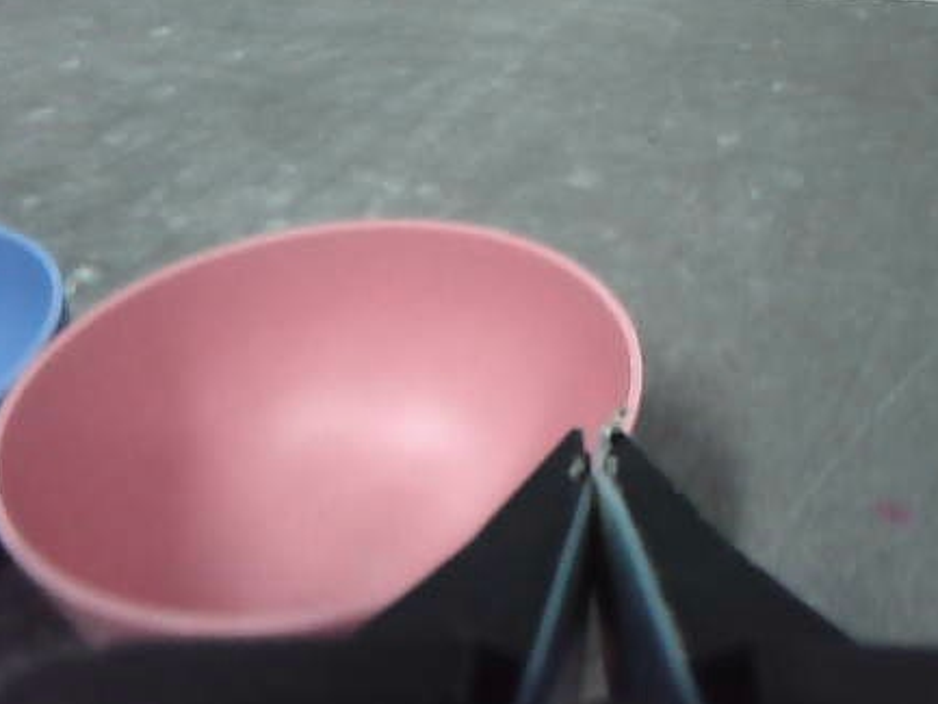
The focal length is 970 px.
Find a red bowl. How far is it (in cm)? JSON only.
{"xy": [297, 421], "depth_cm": 28.8}
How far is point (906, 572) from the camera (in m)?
0.274
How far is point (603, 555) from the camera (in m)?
0.115
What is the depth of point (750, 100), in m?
0.562
